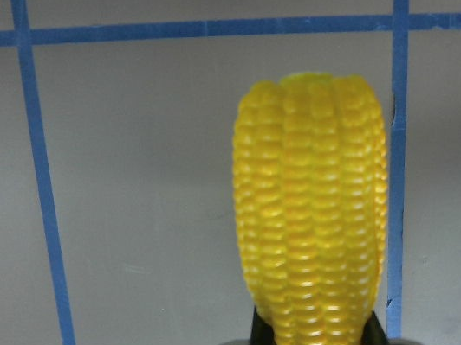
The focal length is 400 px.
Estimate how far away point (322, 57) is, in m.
0.253
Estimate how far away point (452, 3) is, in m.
0.246
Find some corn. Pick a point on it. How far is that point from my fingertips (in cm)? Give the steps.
Where the fingertips would meet: pixel (310, 322), depth ≈ 16.0 cm
Corn: pixel (310, 150), depth ≈ 11.9 cm
Ahead = object depth − fingertip depth = 11.9 − 16.0 = -4.1 cm
Right of the fingertips ≈ -0.3 cm
Down from the fingertips ≈ -6.6 cm
Distance = √(ahead² + right² + down²) = √((-4.1)² + (-0.3)² + (-6.6)²) = 7.8 cm
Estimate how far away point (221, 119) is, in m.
0.261
